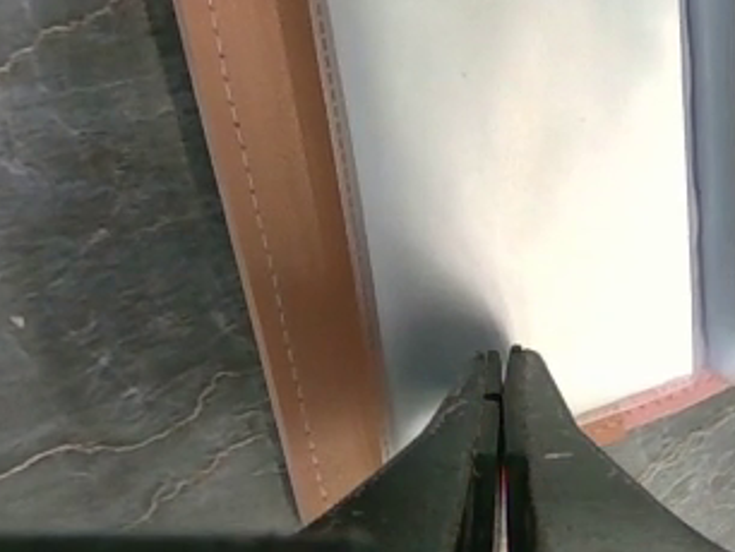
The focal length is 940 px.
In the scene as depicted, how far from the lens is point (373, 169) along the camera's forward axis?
13.4 centimetres

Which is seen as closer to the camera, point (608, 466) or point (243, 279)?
point (608, 466)

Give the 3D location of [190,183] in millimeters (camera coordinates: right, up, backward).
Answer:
(-23, 13, -132)

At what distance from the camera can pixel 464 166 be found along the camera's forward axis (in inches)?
5.43

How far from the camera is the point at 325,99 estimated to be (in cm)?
13.0

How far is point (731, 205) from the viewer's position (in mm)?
152

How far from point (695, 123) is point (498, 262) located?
0.041 meters

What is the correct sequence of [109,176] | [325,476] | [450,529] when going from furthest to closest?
1. [325,476]
2. [109,176]
3. [450,529]

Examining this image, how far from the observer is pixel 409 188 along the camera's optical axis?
0.137m

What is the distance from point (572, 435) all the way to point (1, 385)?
0.248ft

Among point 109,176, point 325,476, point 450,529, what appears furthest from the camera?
point 325,476

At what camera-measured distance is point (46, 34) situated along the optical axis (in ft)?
0.397

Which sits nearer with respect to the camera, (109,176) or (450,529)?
(450,529)

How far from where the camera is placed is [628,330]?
156 mm

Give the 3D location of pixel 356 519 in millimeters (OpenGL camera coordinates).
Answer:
(-1, -22, -85)

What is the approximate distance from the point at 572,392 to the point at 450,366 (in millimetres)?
24

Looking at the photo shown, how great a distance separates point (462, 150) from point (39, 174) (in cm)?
5.6

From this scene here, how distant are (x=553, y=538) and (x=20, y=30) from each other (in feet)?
0.288

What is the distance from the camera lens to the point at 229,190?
130mm

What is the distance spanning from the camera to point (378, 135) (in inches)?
5.22

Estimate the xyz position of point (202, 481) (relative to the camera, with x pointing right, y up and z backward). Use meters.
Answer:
(-0.024, -0.030, -0.145)

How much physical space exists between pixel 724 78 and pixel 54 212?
0.101 meters
